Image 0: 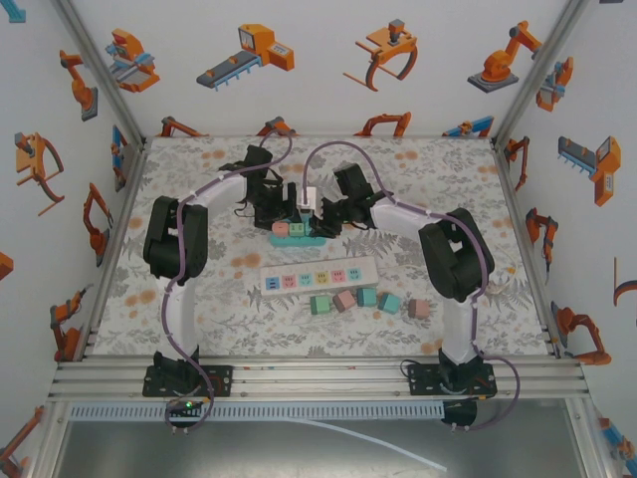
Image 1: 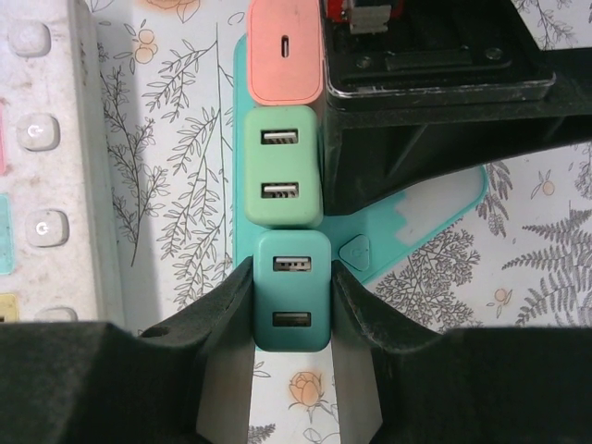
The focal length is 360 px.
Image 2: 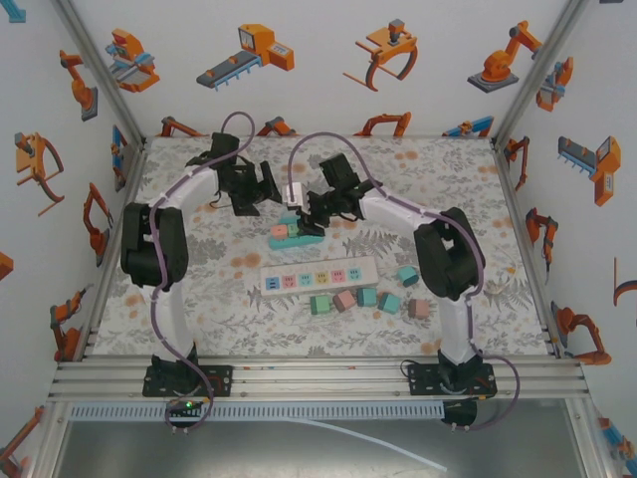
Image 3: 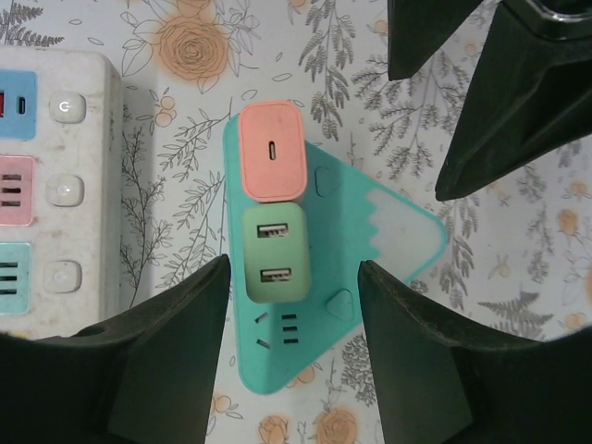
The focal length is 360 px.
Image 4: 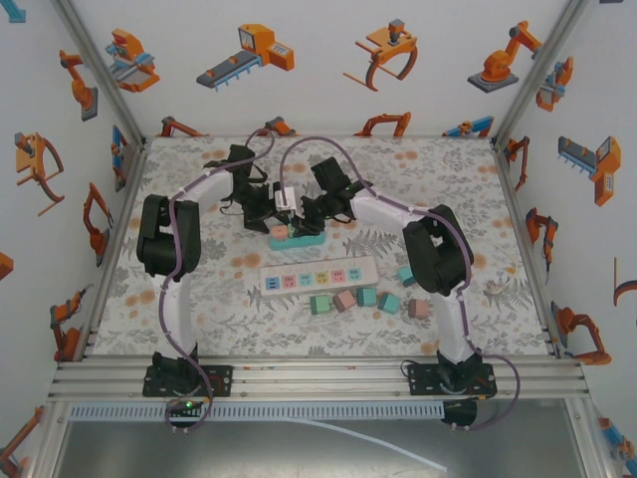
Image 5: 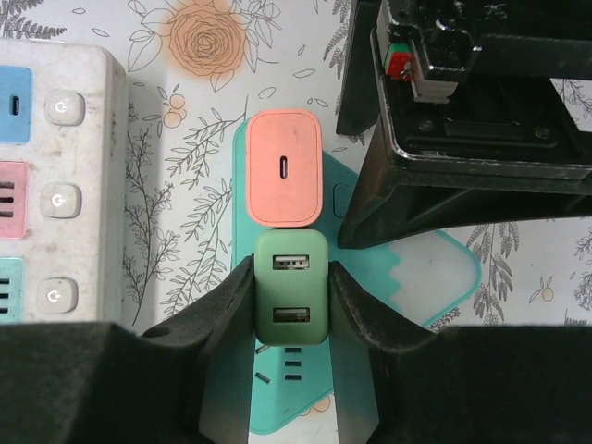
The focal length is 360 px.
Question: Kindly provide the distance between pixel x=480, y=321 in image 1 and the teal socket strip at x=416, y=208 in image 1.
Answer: 0.077m.

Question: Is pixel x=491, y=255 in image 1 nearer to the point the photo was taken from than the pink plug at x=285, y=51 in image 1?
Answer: No.

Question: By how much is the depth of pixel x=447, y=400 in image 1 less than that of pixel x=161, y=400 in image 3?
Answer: 0.033m.

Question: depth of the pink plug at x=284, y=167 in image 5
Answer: 0.130m.

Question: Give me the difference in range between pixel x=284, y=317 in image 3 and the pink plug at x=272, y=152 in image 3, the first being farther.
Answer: 0.033m.

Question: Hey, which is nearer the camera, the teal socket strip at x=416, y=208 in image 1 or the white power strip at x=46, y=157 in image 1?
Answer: The white power strip.

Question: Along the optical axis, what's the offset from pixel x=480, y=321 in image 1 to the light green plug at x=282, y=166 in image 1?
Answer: -0.093m.

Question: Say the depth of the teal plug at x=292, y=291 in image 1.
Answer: 0.118m.

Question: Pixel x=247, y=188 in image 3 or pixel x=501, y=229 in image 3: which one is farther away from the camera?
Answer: Pixel x=501, y=229 in image 3.

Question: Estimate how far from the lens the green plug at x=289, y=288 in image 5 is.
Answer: 0.124m.

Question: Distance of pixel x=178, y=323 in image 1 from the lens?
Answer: 0.081m.

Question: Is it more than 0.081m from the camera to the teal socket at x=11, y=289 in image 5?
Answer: Yes.

